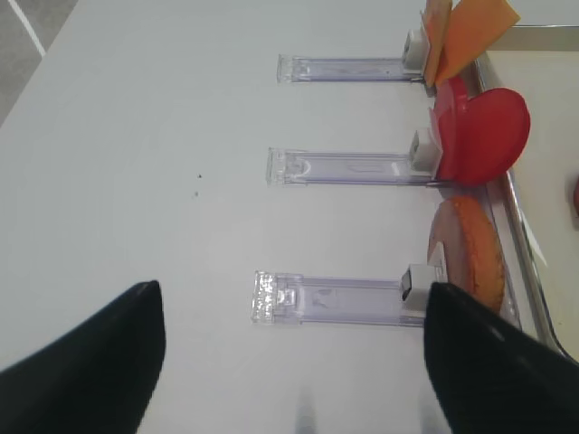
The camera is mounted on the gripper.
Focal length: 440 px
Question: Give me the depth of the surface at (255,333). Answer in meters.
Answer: 0.299 meters.

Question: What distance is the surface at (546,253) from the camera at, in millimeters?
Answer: 319 millimeters.

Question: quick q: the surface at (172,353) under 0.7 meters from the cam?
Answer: Yes.

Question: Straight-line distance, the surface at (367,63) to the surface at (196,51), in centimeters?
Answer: 17.9 centimeters.

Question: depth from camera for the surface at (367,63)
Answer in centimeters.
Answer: 45.0 centimeters.

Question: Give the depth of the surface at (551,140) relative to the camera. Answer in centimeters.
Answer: 37.8 centimeters.

